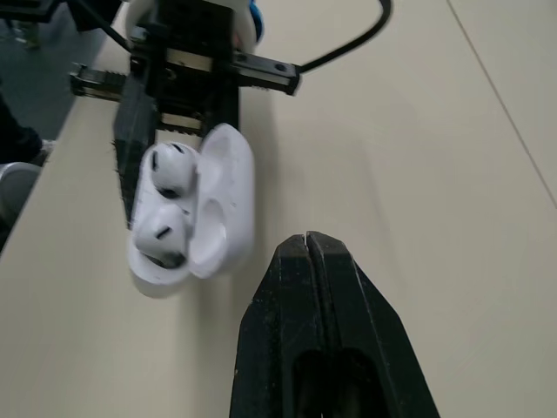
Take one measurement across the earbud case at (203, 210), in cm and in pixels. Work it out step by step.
True span ~ 3.6 cm
Edge pixels: (134, 210), (253, 210)
Apparent span = 253 - 134 = 119 px
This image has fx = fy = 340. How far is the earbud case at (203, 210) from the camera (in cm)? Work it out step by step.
Depth = focal length * true span / apparent span = 340 * 3.6 / 119 = 10.3 cm
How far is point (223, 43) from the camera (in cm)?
15.2
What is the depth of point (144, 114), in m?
0.141
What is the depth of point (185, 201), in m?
0.104
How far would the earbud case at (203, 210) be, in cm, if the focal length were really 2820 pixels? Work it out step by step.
Depth = focal length * true span / apparent span = 2820 * 3.6 / 119 = 85.3 cm
